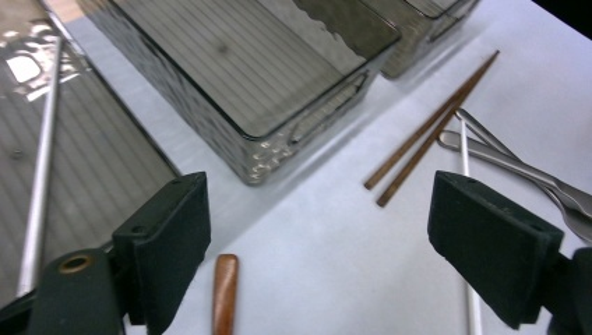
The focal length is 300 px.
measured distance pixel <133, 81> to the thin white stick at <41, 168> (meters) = 0.099
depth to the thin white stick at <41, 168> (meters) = 0.220
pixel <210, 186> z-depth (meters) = 0.238
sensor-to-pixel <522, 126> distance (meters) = 0.314
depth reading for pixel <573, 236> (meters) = 0.267
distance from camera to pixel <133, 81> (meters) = 0.266
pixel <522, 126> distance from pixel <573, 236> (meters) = 0.115
